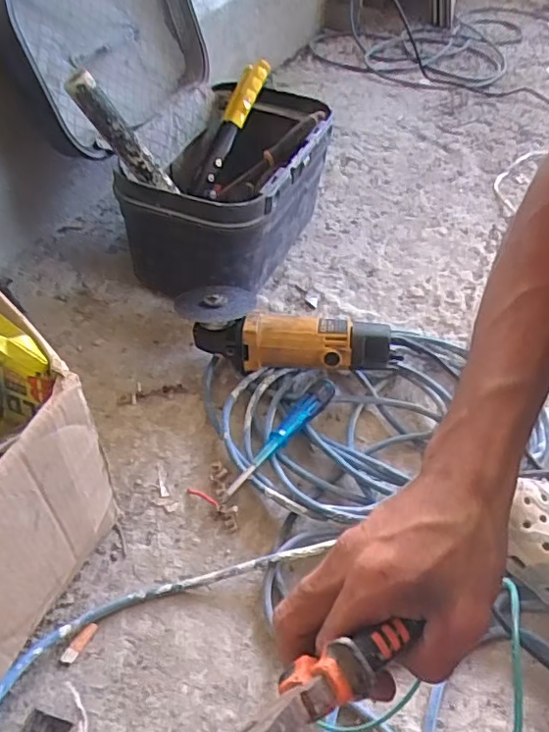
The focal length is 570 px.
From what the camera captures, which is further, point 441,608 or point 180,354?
point 180,354

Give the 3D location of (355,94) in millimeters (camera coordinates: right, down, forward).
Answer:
(175, -585, 1224)

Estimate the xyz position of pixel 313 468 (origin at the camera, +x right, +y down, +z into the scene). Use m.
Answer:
(0.043, 0.113, 0.624)

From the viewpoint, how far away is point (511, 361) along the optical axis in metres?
0.304

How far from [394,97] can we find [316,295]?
2.115 feet

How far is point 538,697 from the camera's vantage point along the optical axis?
0.482 metres

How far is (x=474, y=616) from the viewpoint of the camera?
26.3 centimetres

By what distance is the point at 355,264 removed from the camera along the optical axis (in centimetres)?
87.3

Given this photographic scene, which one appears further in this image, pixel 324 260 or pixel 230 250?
pixel 324 260

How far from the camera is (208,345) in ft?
2.217

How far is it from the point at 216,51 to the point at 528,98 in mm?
708

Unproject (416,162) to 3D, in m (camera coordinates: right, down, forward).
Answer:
(0.263, -0.378, 1.054)

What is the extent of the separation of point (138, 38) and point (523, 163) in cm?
72.5

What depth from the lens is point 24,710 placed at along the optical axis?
449mm

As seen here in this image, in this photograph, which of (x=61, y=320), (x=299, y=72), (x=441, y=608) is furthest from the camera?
(x=299, y=72)

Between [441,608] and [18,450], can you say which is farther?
[18,450]

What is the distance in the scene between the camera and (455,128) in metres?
1.169

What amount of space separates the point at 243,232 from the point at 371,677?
0.520 m

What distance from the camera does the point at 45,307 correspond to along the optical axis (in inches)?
29.48

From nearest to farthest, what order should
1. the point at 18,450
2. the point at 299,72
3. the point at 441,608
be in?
the point at 441,608
the point at 18,450
the point at 299,72

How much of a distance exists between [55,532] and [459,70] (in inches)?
53.09

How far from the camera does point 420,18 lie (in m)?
1.403

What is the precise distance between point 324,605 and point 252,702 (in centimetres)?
24.5
